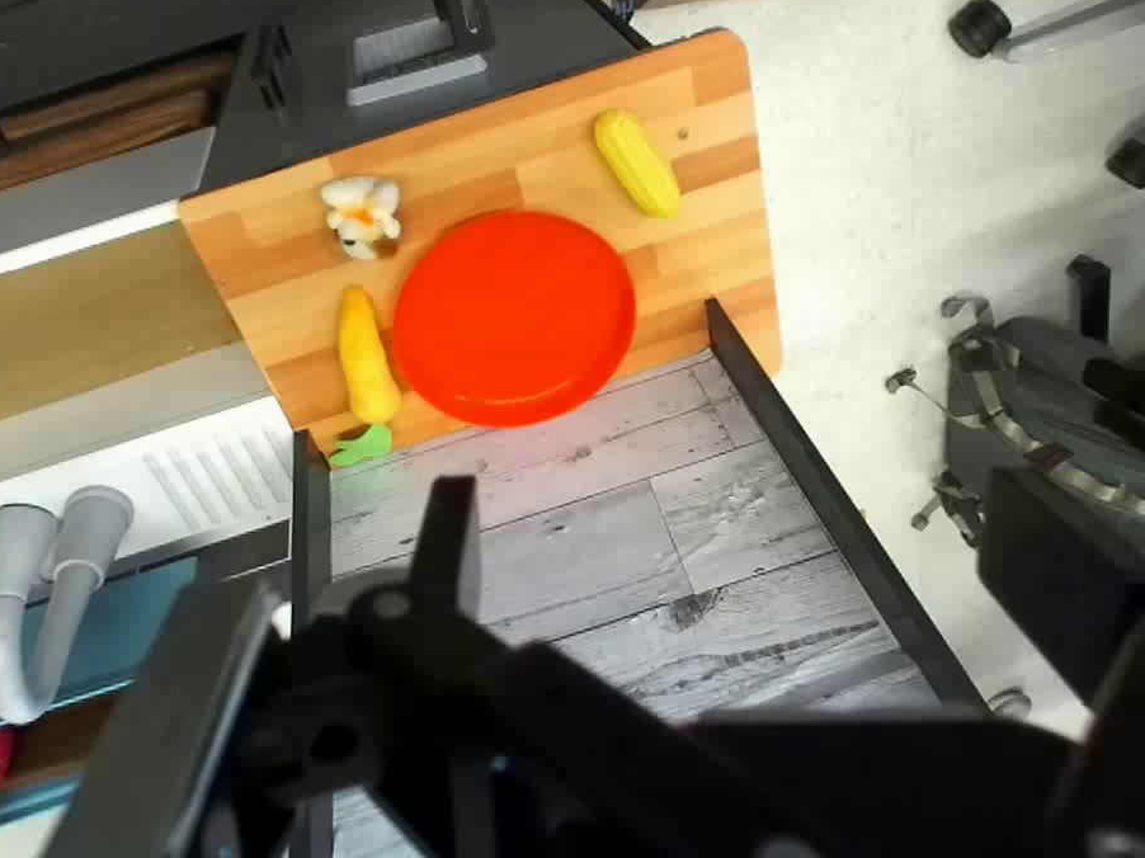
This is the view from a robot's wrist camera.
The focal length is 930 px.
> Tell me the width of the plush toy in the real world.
4.8 cm.
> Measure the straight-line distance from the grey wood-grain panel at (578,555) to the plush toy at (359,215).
26.6 cm.
